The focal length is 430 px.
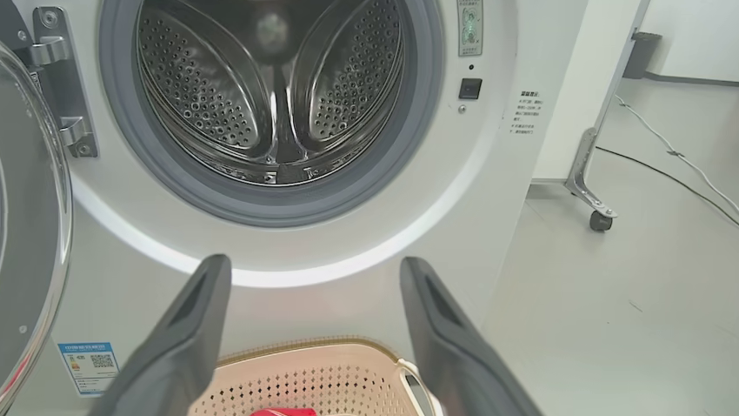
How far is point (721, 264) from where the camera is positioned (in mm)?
1122

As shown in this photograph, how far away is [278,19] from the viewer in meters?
0.696

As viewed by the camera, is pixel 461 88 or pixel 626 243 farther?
pixel 626 243

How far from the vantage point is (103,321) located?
47.8 centimetres

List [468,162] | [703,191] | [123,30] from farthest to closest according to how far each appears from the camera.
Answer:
1. [703,191]
2. [468,162]
3. [123,30]

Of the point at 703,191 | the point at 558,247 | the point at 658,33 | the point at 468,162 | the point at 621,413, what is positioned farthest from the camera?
the point at 658,33

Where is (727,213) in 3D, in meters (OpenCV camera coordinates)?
(1.103, 0.019, 1.393)

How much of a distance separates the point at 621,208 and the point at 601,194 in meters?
0.089

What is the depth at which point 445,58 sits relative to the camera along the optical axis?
43.5 centimetres

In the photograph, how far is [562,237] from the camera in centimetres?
115.5

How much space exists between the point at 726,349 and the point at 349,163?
0.849 meters

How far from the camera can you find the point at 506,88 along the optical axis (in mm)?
449

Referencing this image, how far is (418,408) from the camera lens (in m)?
0.488

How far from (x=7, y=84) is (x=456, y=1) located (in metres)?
0.362

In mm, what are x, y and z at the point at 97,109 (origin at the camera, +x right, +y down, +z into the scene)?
(-259, -95, 384)

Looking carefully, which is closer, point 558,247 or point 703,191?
point 558,247

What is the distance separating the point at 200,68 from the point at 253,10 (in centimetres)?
13.7

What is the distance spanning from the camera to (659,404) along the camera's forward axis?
71.1 centimetres

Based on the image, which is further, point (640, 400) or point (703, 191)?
point (703, 191)

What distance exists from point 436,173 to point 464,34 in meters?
0.147

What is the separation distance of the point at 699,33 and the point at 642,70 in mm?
404

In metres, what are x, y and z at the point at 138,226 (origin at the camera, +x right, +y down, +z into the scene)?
(-0.256, 0.021, 0.448)

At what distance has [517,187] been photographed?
20.07 inches
